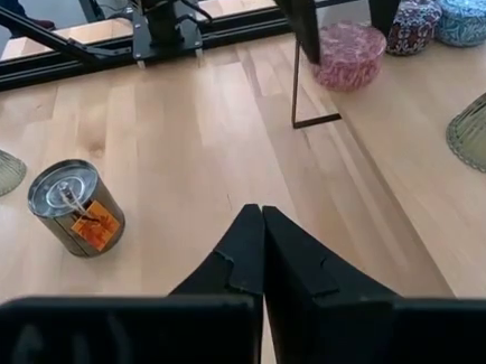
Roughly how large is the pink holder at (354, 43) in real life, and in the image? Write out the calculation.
True span: about 5.8 cm
Edges: (340, 89), (356, 24)
Apparent span = sqrt((356 - 340)^2 + (89 - 24)^2) = 67 px
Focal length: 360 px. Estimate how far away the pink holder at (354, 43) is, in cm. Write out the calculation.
Distance = focal length * true span / apparent span = 360 * 5.8 / 67 = 31.2 cm
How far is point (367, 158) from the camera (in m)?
0.296
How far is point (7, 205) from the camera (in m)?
0.487
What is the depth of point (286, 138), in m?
0.508
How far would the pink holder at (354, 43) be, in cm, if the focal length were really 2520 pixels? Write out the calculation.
Distance = focal length * true span / apparent span = 2520 * 5.8 / 67 = 218.1 cm
